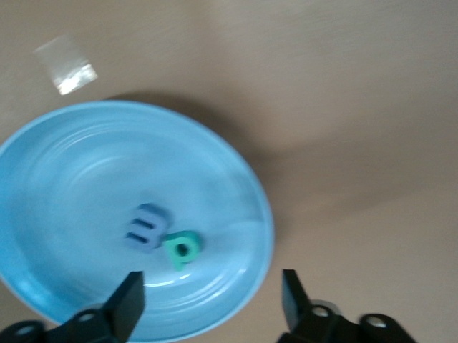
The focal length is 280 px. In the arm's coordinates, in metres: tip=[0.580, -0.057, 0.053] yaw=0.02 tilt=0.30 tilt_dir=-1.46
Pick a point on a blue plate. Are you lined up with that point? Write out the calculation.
Blue plate: pixel (94, 173)
Going straight down, the gripper lands at: (215, 230)
Error right in the picture ≈ -0.082 m
Error up in the picture ≈ 0.050 m
Picture right, in the arm's axes = (cos(yaw), sin(yaw)) = (cos(0.02), sin(0.02)) = (1.000, 0.020)
Picture up, in the arm's axes = (-sin(yaw), cos(yaw)) = (-0.020, 1.000)
Move = error right × picture right + error up × picture up = -0.082 × (1.000, 0.020) + 0.050 × (-0.020, 1.000) = (-0.083, 0.048) m
New position = tip + move = (0.580, -0.057) + (-0.083, 0.048) = (0.497, -0.009) m
Length of the move = √((-0.083)² + 0.048²) = 0.096 m
Lined up (within 0.02 m)? 0.096 ≥ 0.02, so no
